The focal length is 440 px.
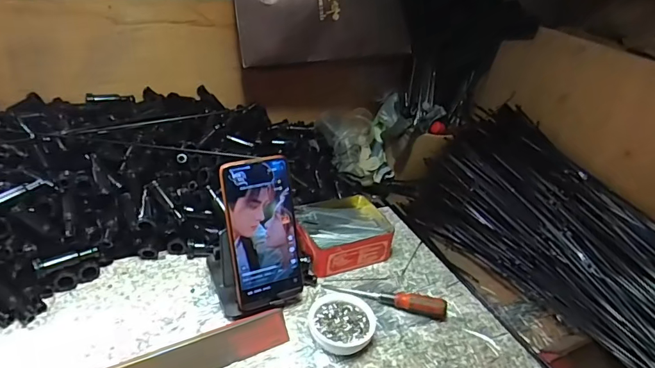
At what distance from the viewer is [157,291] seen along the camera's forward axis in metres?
0.535

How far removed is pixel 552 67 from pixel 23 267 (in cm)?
86.2

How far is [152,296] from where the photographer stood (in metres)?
0.527

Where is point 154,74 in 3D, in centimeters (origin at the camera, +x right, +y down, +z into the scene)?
(-28.1, -17.7, 71.4)

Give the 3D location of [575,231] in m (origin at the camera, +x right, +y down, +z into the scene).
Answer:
(0.347, 0.066, 0.616)

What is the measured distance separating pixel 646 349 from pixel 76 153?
2.466 ft

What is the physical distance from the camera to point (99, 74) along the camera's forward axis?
2.231 ft

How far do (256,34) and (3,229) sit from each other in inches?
16.45

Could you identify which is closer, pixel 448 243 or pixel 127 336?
pixel 127 336

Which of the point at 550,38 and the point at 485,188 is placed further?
the point at 550,38

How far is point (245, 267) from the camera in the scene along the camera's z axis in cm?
49.2

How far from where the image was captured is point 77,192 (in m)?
0.550

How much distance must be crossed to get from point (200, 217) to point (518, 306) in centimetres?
45.8

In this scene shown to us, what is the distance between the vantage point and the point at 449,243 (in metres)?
0.715

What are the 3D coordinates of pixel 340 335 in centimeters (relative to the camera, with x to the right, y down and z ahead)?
(1.5, 16.8, 48.6)

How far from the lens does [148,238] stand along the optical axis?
1.879 ft

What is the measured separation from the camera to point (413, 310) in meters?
0.540

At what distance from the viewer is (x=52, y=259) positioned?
0.511m

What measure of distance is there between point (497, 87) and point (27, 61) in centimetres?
81.6

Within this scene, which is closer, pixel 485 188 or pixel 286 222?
pixel 286 222

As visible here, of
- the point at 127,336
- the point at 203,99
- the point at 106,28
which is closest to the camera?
the point at 127,336

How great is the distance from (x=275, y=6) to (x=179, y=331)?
18.61 inches

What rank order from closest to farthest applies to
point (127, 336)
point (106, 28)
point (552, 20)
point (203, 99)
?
point (127, 336) < point (106, 28) < point (203, 99) < point (552, 20)
